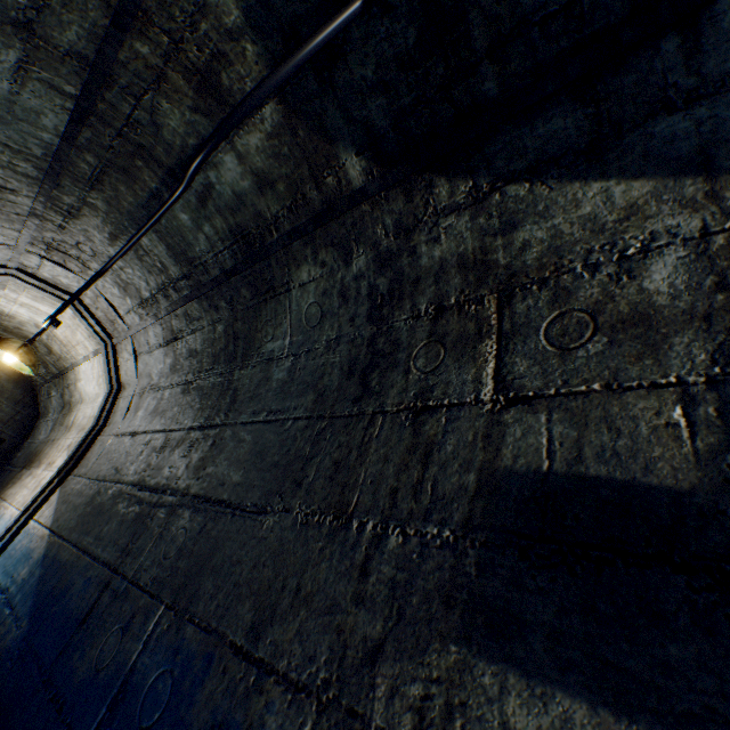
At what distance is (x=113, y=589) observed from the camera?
1373 mm

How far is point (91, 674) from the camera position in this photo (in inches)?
44.2

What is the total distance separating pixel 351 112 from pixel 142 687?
72.1 inches

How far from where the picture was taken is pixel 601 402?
749 millimetres

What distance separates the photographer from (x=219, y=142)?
1093 mm

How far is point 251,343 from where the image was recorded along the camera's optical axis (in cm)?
189

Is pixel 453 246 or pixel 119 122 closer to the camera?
pixel 453 246

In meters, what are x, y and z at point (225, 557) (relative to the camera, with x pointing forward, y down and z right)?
(1.13, 0.59, -0.43)

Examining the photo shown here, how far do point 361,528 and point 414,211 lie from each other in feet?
3.33

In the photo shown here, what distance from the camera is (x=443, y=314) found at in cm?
115

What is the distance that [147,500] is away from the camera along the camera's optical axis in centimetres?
171

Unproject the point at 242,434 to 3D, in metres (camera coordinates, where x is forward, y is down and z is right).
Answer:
(1.58, 0.30, -0.53)

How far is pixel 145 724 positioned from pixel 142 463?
142 cm

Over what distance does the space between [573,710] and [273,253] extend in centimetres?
173

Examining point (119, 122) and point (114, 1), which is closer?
point (114, 1)

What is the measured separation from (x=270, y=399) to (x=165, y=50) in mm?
1309

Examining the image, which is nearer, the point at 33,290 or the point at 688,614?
the point at 688,614

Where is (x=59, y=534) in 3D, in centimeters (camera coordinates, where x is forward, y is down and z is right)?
(208, 97, -174)

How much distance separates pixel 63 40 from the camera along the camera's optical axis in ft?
4.04

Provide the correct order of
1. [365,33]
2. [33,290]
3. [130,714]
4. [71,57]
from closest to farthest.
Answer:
[130,714] < [365,33] < [71,57] < [33,290]

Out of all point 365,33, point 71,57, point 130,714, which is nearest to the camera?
point 130,714

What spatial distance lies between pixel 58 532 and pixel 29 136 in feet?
6.76

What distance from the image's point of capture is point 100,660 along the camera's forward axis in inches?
44.9
